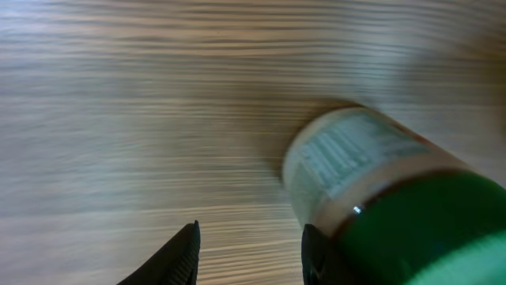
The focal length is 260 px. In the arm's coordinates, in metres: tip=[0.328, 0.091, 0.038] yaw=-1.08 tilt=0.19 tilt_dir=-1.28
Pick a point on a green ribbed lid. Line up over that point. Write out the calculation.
Green ribbed lid: at (425, 237)
Where the gripper would land: (233, 167)
Error right in the image ≈ 0.045 m
Error up in the image ≈ 0.018 m (measured in the arm's xy plane; from this camera angle, the point appears below the landing spot)
Image right, in the arm's axes = (cos(yaw), sin(yaw)) = (cos(-1.08), sin(-1.08)) = (0.471, -0.882)
Image up, in the arm's axes = (-sin(yaw), cos(yaw)) = (0.882, 0.471)
Move = error right × image right + error up × image up = 0.045 × (0.471, -0.882) + 0.018 × (0.882, 0.471) = (0.037, -0.031) m
New position = tip + move = (0.328, 0.091) + (0.037, -0.031) = (0.365, 0.060) m
Length of the move = √(0.037² + (-0.031)²) = 0.048 m
Lined up already (within 0.02 m)? 0.048 ≥ 0.02, so no
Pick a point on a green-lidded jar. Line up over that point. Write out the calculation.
Green-lidded jar: at (406, 209)
Where the gripper would land: (233, 167)
Error right in the image ≈ 0.045 m
Error up in the image ≈ 0.020 m (measured in the arm's xy plane; from this camera angle, the point appears below the landing spot)
Image right, in the arm's axes = (cos(yaw), sin(yaw)) = (cos(-1.08), sin(-1.08)) = (0.471, -0.882)
Image up, in the arm's axes = (-sin(yaw), cos(yaw)) = (0.882, 0.471)
Move = error right × image right + error up × image up = 0.045 × (0.471, -0.882) + 0.020 × (0.882, 0.471) = (0.039, -0.030) m
New position = tip + move = (0.328, 0.091) + (0.039, -0.030) = (0.367, 0.061) m
Length of the move = √(0.039² + (-0.030)²) = 0.049 m
Lined up already (within 0.02 m)? 0.049 ≥ 0.02, so no
